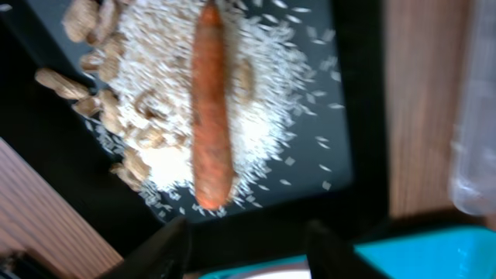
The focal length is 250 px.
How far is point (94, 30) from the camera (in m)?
0.129
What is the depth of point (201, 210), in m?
0.209
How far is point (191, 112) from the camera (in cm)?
15.3
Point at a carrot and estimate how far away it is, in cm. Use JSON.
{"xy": [212, 157], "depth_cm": 14.7}
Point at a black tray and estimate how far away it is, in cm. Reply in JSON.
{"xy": [257, 235], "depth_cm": 19.5}
